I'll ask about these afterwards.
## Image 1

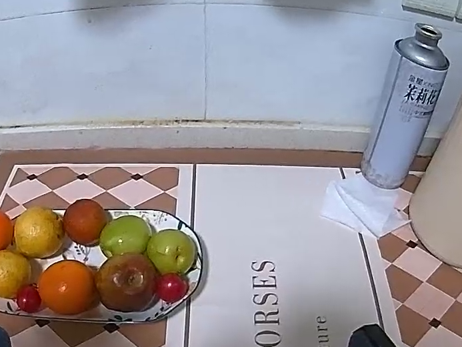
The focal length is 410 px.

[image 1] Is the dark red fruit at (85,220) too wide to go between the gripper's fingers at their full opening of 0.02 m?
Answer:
yes
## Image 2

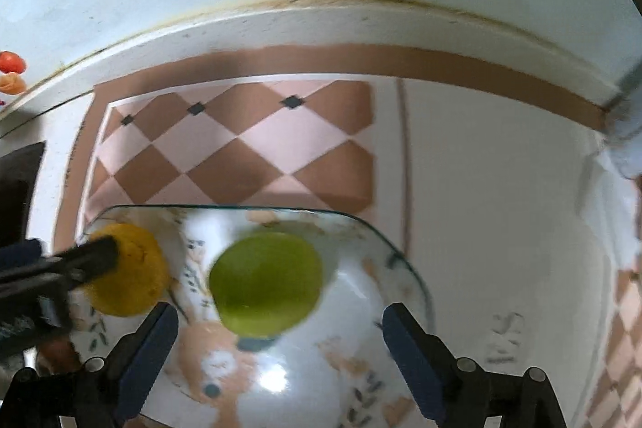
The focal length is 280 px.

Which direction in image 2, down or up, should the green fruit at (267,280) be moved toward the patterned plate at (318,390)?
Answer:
down
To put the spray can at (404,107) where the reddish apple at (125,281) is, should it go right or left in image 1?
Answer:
left
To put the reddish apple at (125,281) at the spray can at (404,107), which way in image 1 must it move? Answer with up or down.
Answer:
up
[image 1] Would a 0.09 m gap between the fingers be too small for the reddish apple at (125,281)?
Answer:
no
